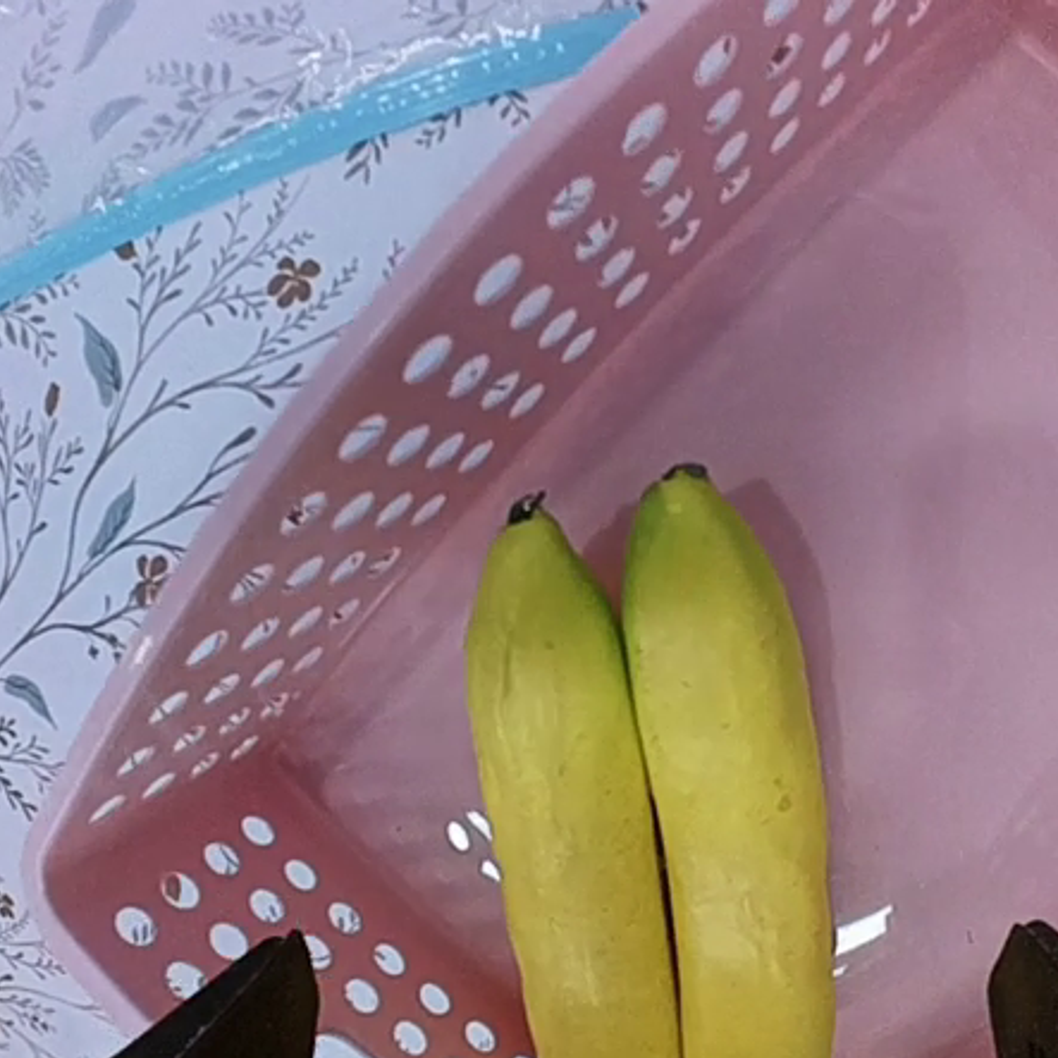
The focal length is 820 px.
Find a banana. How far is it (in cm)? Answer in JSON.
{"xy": [552, 717], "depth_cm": 13.8}
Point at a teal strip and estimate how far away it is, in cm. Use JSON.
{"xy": [552, 53], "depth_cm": 17.0}
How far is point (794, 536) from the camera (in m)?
0.173
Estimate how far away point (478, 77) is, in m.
0.173
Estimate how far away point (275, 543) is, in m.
0.115
